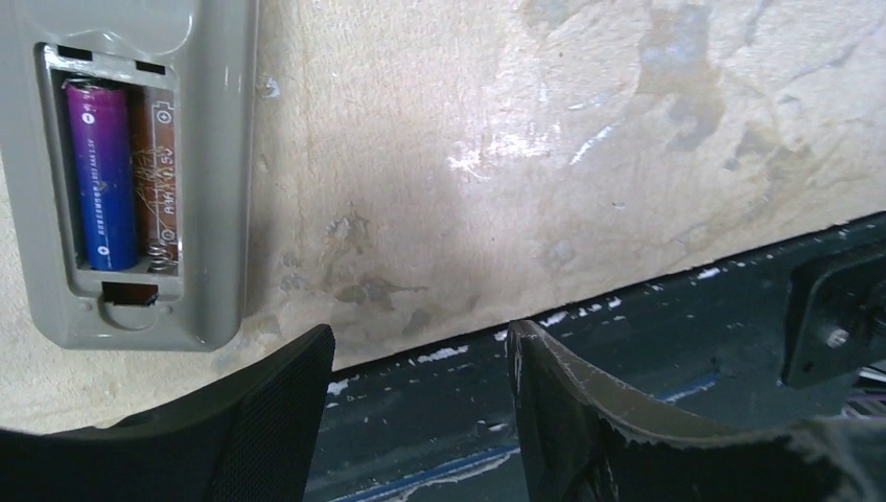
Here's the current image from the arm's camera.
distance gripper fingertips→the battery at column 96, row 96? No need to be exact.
10 cm

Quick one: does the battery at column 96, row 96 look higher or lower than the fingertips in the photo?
higher

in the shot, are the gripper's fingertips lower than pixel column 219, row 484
no

